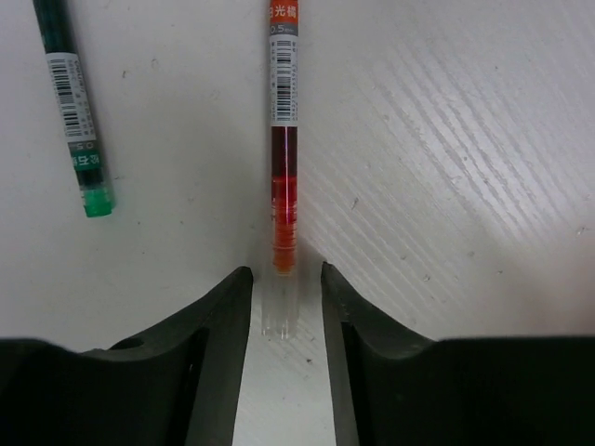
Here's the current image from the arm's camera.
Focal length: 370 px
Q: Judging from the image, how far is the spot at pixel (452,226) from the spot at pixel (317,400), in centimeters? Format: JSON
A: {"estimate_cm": 9.9}
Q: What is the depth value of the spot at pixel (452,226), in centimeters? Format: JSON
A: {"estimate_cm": 14.3}
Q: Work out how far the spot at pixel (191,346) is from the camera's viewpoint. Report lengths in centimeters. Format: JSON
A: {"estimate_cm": 7.4}
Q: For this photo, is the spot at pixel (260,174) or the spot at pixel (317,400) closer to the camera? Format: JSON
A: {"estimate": "spot at pixel (260,174)"}
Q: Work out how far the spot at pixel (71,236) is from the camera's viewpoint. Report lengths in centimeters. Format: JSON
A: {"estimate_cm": 15.0}
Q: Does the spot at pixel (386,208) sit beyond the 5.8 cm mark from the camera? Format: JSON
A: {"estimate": true}
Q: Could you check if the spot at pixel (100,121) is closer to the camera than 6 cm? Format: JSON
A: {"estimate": false}
